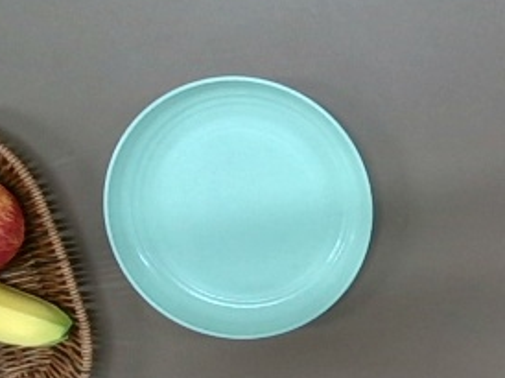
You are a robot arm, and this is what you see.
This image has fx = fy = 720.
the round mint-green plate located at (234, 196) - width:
0.199 m
